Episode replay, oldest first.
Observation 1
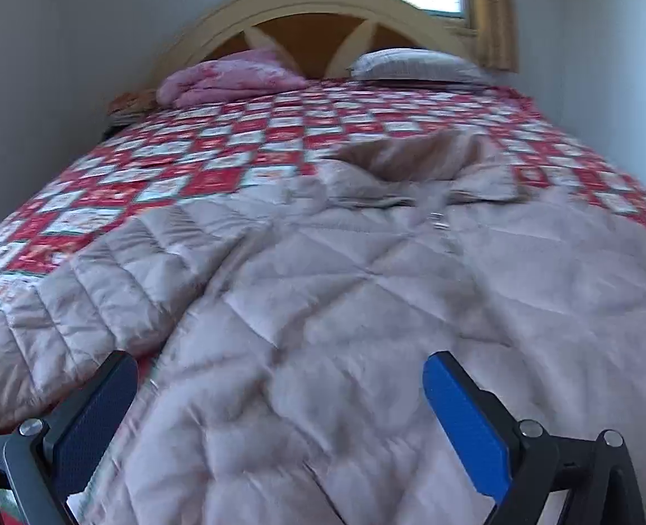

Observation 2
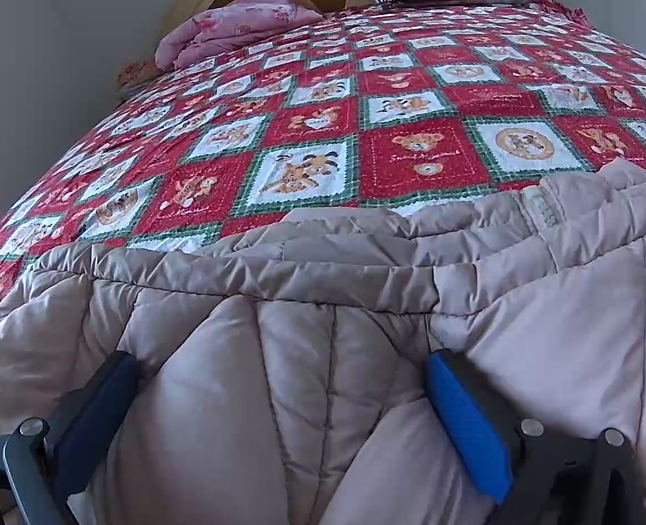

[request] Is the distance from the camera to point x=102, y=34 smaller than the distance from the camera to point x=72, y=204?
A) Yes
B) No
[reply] B
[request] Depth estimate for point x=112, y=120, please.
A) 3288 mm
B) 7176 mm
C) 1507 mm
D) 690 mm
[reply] D
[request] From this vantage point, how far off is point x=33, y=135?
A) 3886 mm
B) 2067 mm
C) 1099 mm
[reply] C
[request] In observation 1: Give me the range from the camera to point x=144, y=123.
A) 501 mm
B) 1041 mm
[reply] B
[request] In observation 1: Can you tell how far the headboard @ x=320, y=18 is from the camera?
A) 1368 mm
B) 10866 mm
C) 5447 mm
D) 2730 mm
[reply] A
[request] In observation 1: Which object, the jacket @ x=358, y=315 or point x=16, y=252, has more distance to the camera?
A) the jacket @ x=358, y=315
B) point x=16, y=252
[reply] B
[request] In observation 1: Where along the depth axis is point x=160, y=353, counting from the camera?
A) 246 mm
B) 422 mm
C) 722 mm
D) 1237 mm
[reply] A
